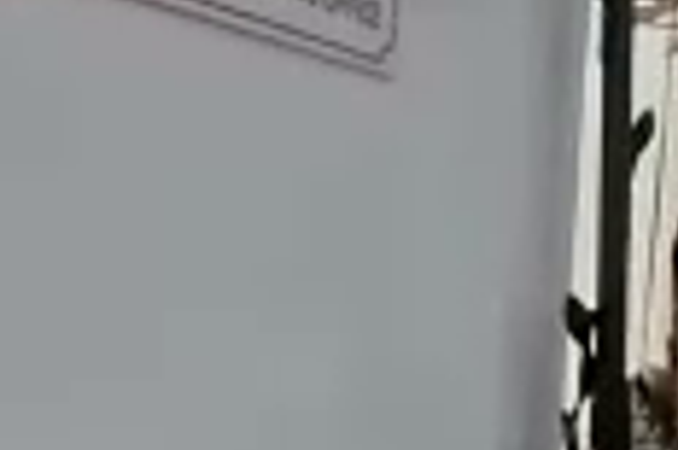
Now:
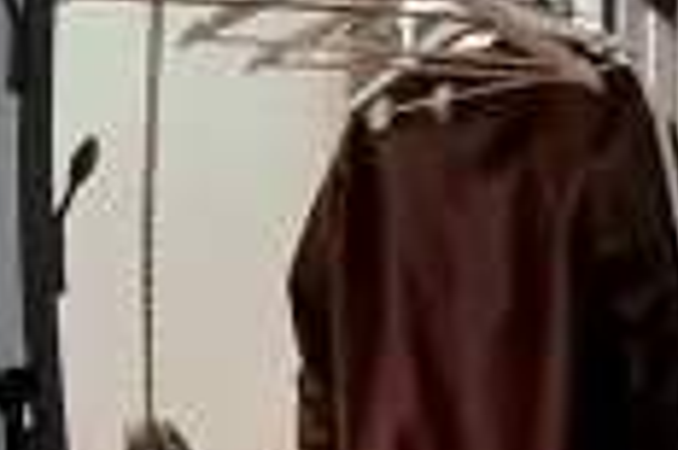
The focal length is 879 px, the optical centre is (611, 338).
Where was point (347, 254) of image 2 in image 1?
out of view
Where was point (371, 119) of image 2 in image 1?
out of view
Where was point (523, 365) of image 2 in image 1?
out of view
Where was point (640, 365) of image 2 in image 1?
out of view
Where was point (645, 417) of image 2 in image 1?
out of view
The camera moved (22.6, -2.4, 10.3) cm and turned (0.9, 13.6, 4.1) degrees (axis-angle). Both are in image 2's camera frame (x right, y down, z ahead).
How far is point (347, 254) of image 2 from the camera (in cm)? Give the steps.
Same point in image 1: out of view, so can't triangulate
Depth by eye ≈ 120.4 cm
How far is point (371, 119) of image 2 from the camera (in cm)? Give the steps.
Same point in image 1: out of view, so can't triangulate
Depth by eye ≈ 120.4 cm
